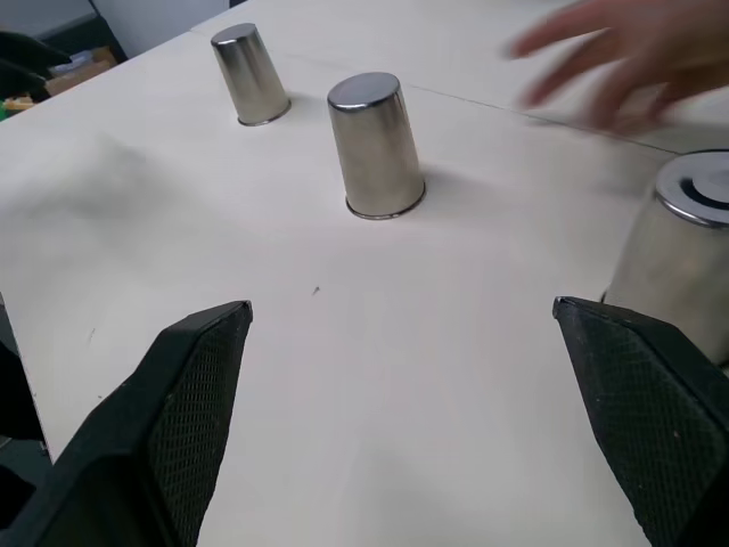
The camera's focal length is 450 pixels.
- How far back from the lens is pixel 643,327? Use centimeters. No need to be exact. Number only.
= 8
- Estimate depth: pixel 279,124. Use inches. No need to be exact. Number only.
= 17
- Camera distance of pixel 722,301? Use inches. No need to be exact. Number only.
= 6
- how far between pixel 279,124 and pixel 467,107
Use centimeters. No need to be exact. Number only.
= 18
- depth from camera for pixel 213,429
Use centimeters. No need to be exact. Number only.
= 8
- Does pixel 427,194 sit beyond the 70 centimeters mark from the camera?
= no
